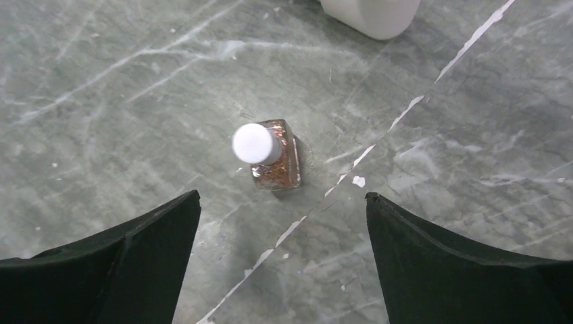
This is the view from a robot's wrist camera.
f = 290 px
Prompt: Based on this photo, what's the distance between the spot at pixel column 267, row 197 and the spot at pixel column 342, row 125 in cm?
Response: 6.3 cm

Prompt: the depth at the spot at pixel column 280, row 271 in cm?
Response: 17.0 cm

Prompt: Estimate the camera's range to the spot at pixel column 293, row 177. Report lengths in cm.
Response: 15.3 cm

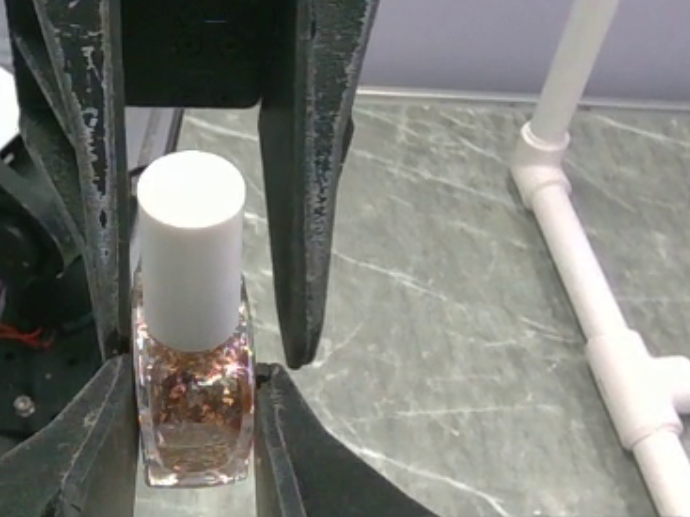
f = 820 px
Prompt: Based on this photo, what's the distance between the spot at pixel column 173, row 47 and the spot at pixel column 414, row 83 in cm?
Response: 58.2 cm

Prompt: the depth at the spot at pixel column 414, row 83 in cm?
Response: 75.1 cm

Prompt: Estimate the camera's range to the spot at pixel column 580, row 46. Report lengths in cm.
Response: 53.8 cm

